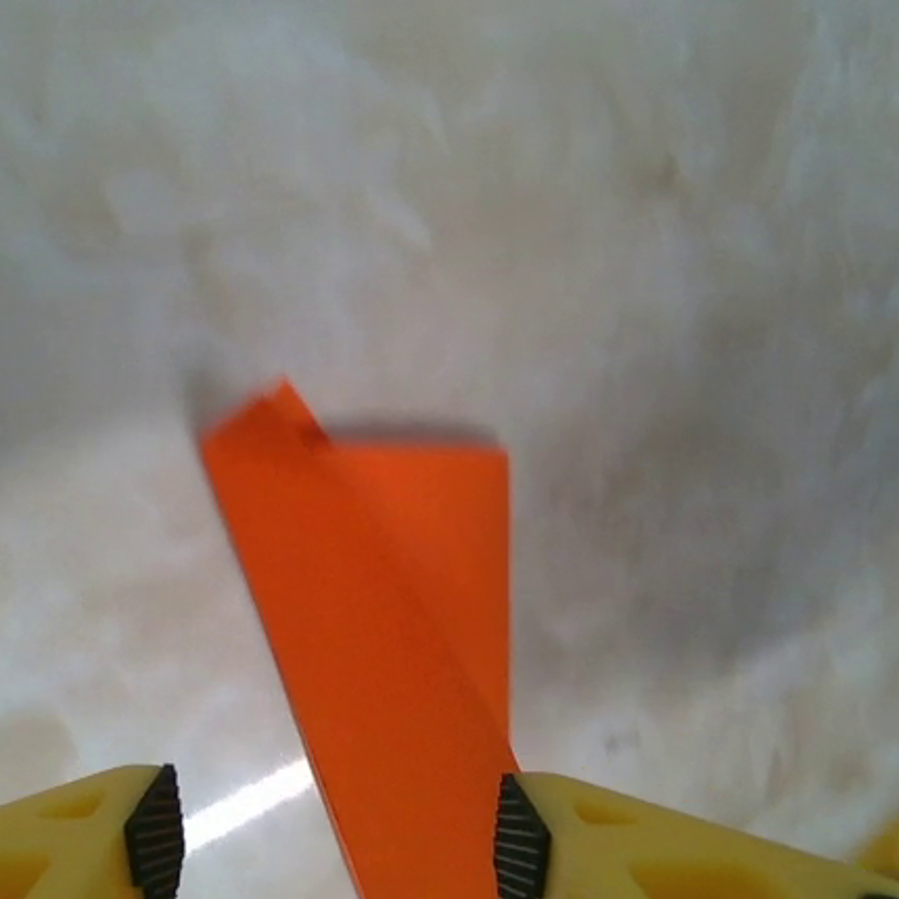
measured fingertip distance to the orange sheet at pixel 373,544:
91 millimeters.
